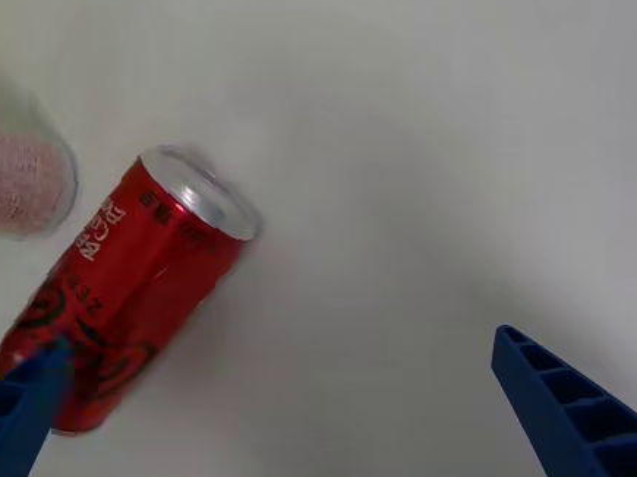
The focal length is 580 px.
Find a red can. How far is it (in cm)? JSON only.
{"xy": [169, 231], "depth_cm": 19.1}
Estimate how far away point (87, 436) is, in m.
0.25
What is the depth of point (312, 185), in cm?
22.8
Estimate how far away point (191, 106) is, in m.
0.26
